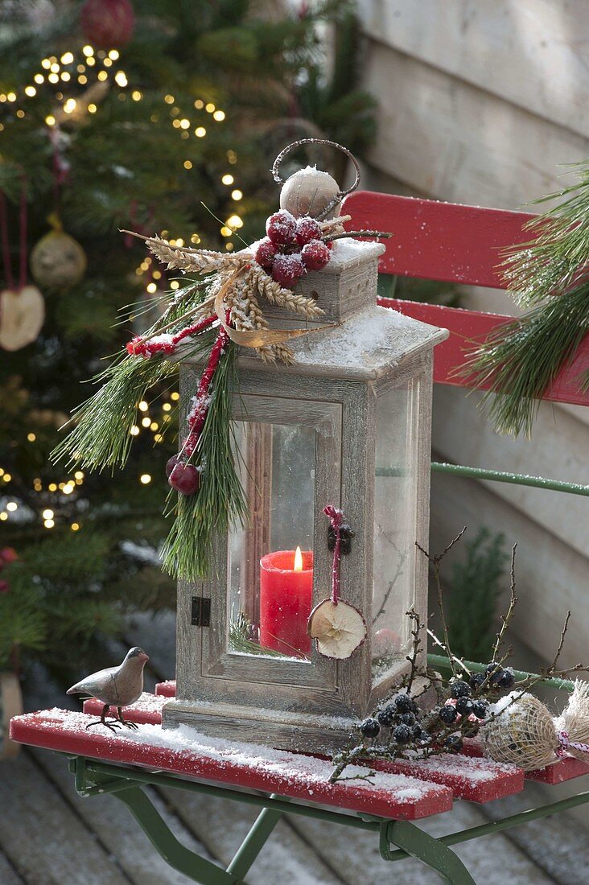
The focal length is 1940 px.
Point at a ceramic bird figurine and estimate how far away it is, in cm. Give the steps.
Position in the image: (115, 687)
Opposite edges: (86, 726), (144, 652)
Size in the image = √((144 - 86)² + (726 - 652)²) = 94 px
True size ≈ 9.2 cm
Depth = focal length × true size / size in the image = 1940 × 9.2 / 94 = 189.9 cm
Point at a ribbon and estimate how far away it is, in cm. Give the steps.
Position in the image: (336, 549)
Opposite edges: (332, 504), (335, 604)
Size in the image = √((335 - 332)² + (604 - 504)²) = 100 px
True size ≈ 9.3 cm
Depth = focal length × true size / size in the image = 1940 × 9.3 / 100 = 180.4 cm
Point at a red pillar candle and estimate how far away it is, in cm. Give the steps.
Position in the image: (285, 602)
Opposite edges: (285, 550), (285, 654)
Size in the image = 654 - 550 = 104 px
True size ≈ 9.9 cm
Depth = focal length × true size / size in the image = 1940 × 9.9 / 104 = 184.7 cm
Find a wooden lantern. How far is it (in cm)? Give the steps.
Position in the image: (290, 487)
Opposite edges: (262, 742), (383, 247)
Size in the image = √((383 - 262)² + (742 - 247)²) = 510 px
True size ≈ 48.8 cm
Depth = focal length × true size / size in the image = 1940 × 48.8 / 510 = 185.6 cm
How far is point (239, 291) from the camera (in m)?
1.805
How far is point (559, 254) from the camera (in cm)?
193.4
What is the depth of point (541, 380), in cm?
202.9
